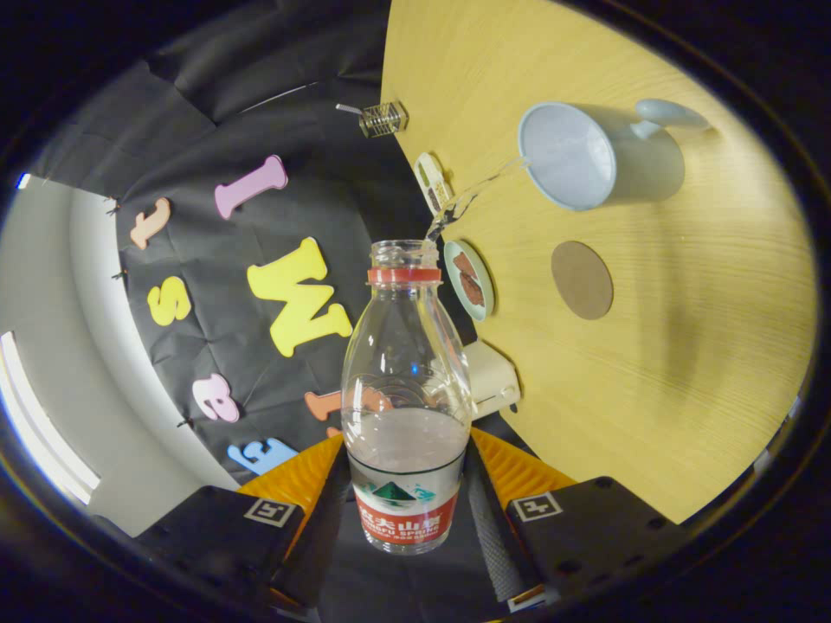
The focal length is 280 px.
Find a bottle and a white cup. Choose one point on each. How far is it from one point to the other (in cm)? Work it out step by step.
Bottle: at (408, 405), depth ≈ 10.1 cm
White cup: at (604, 157), depth ≈ 8.1 cm
Gap in the image plane ≈ 15.1 cm
Depth gap = 10.1 − 8.1 = 2.0 cm
Total distance = √(gap in the image plane² + depth gap²) = √(15.1² + 2.0²) = 15.2 cm
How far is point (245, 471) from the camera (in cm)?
104.8
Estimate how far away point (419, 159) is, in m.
0.50
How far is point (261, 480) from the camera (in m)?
0.09
